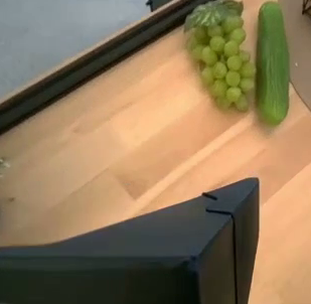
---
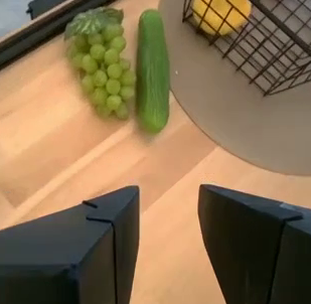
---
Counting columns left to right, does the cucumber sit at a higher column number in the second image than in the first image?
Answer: no
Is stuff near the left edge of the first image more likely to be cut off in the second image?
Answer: yes
